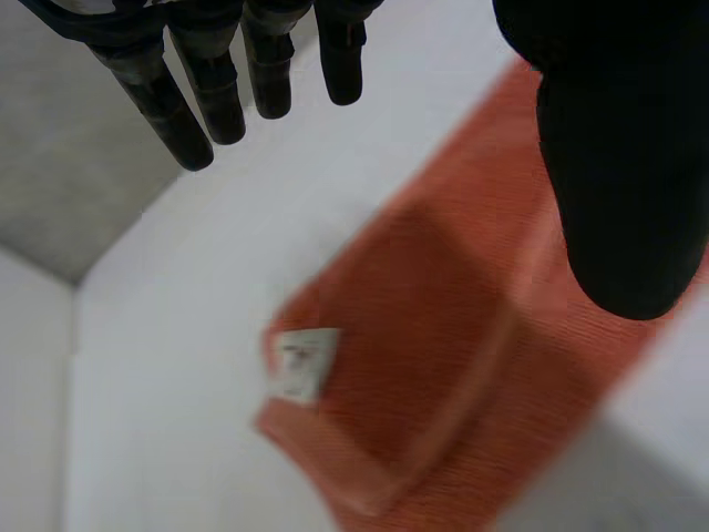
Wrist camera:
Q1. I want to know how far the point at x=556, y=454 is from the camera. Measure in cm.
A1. 16.1

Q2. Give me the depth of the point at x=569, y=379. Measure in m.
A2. 0.173

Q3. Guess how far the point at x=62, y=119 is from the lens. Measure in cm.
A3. 50.5

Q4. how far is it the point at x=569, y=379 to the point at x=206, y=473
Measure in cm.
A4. 20.4

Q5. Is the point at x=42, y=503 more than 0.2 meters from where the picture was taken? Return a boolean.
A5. True

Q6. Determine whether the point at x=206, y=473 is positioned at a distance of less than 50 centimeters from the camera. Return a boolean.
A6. True

